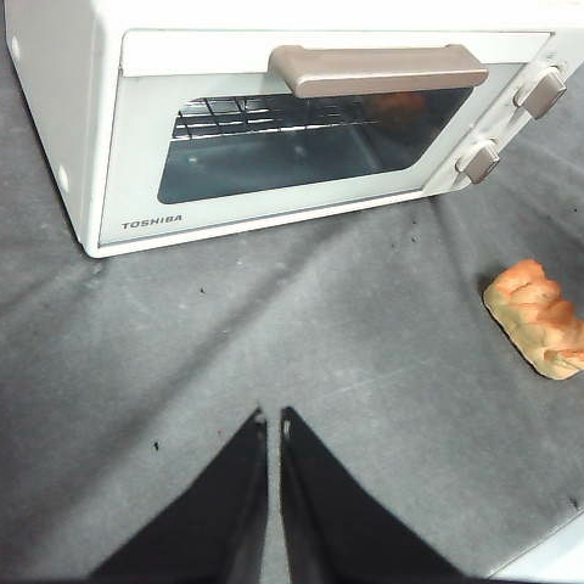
| end effector tip to the whole bread distance | 399 mm |
